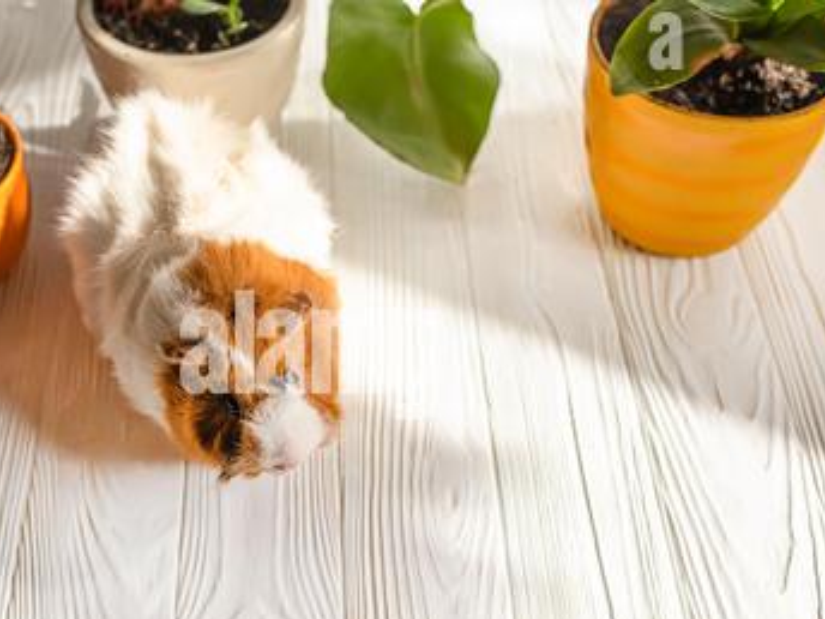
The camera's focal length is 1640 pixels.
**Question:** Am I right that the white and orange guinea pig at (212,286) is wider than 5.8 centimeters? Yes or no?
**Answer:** yes

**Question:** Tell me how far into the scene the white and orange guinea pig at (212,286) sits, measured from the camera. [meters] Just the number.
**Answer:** 0.804

